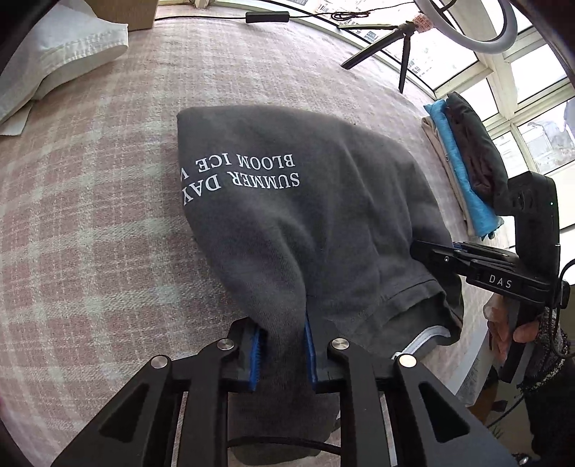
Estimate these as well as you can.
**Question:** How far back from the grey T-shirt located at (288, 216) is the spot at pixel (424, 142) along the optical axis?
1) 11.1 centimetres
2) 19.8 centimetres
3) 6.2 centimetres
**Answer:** 2)

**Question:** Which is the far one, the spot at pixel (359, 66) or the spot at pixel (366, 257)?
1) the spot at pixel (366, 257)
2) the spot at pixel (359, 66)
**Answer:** 2)

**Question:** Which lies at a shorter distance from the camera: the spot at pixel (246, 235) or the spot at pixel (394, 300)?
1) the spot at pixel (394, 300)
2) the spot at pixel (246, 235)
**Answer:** 2)

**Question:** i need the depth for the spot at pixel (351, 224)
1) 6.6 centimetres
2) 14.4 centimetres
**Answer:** 2)

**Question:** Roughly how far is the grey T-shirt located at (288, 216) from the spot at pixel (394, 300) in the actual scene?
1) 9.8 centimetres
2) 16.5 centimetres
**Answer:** 1)

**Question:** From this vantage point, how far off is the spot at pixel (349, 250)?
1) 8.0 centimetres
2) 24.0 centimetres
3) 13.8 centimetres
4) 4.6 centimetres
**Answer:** 3)

